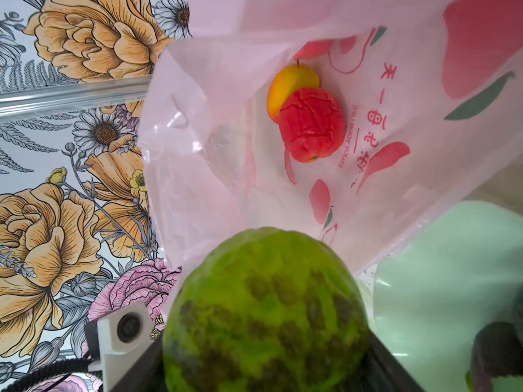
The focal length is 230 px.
(1) After turning the printed photo 180 degrees, which side of the leaf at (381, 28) is the bumpy green fruit at (267, 322) on, left or right?
1) left
2) right
Solution: 2
(2) If you cropped rows off the bottom of the photo one at a time, which of the leaf or the bumpy green fruit at (267, 322) would disappear first?
1) the leaf
2) the bumpy green fruit
Solution: 2
(3) Does the bumpy green fruit at (267, 322) fall short of being as close to the camera as the glossy red fruit at (310, 118)?
1) no
2) yes
Solution: 1
(4) An arrow drawn on the photo from the leaf to the bumpy green fruit at (267, 322) points which way horizontally, left or right?
1) right
2) left
Solution: 2
